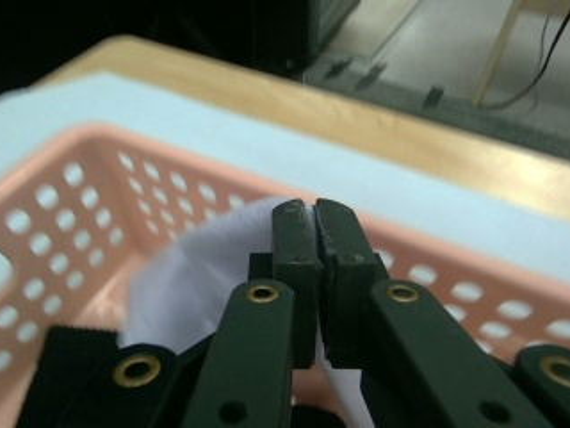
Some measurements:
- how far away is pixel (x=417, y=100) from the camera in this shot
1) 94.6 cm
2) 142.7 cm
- 2)
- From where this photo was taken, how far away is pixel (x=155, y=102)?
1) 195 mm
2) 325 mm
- 2)
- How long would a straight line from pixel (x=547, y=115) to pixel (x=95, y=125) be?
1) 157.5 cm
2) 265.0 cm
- 1)
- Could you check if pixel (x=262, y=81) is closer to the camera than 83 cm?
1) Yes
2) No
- 1)
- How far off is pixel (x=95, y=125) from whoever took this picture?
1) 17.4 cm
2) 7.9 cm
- 1)
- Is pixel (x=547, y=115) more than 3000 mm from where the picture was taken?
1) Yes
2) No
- 2)
